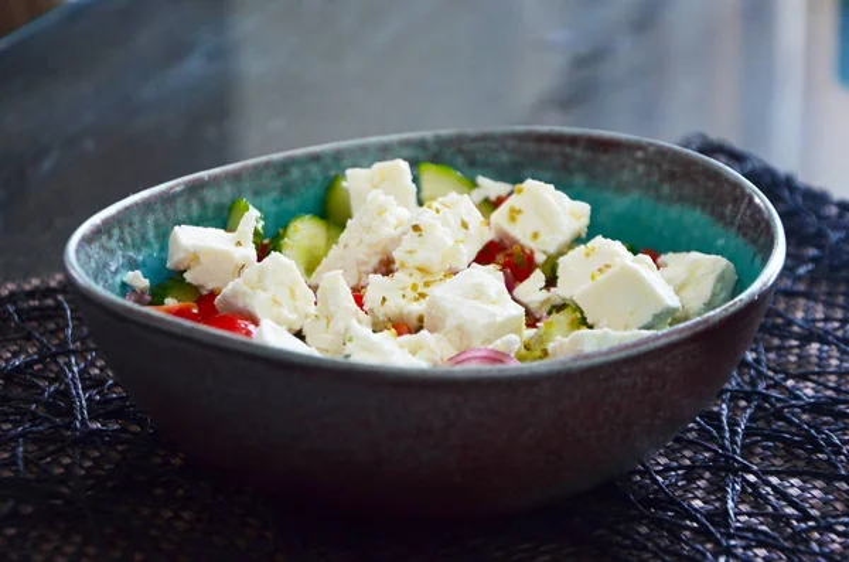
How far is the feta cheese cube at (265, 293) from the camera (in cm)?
45.5
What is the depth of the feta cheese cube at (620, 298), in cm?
44.9
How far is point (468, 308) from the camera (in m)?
0.445
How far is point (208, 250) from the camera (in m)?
0.476
